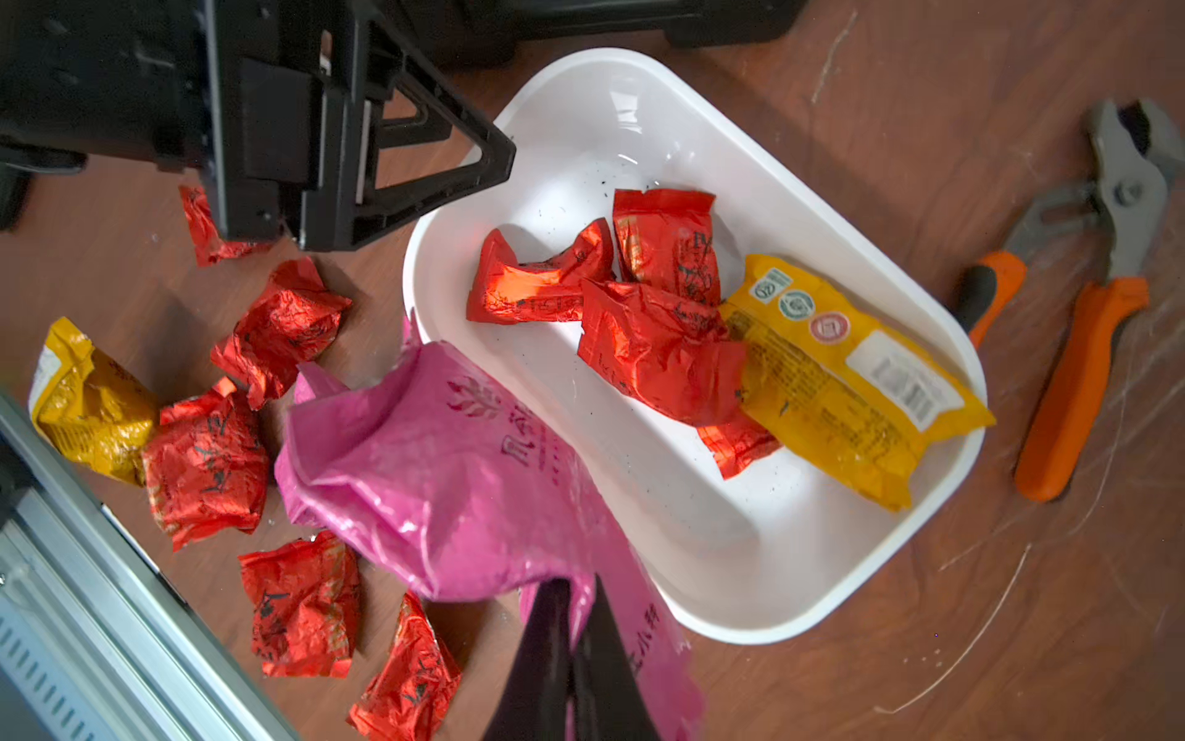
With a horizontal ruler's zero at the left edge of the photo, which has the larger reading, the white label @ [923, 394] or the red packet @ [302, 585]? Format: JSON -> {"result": "the white label"}
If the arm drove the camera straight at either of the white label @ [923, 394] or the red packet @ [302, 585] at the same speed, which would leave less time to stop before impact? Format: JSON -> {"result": "the white label"}
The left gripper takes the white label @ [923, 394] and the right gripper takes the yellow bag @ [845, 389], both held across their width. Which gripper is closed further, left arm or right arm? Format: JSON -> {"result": "left arm"}
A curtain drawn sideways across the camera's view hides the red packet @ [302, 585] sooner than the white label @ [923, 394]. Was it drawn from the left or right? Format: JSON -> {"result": "left"}
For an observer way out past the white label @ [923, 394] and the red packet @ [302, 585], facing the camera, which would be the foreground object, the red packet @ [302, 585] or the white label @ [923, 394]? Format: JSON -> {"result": "the red packet"}
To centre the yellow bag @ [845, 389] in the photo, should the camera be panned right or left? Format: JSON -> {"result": "right"}
